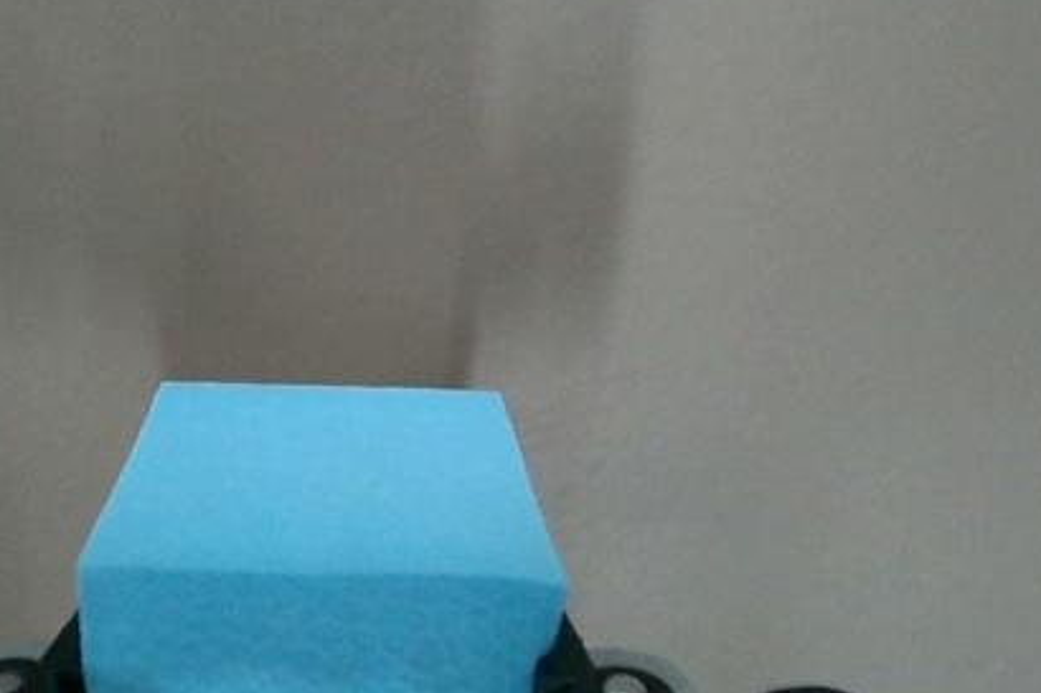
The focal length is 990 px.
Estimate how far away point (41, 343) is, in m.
0.211
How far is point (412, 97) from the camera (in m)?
0.200
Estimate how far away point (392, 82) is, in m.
0.199
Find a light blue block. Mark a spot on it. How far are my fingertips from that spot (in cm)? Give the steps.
Where the fingertips would meet: at (329, 631), depth ≈ 16.4 cm
Light blue block: at (323, 577), depth ≈ 11.3 cm
Forward = object depth - fingertip depth = 11.3 - 16.4 = -5.1 cm
Right of the fingertips ≈ 0.3 cm
Down from the fingertips ≈ -2.6 cm
Total distance = √(forward² + right² + down²) = √((-5.1)² + 0.3² + (-2.6)²) = 5.7 cm
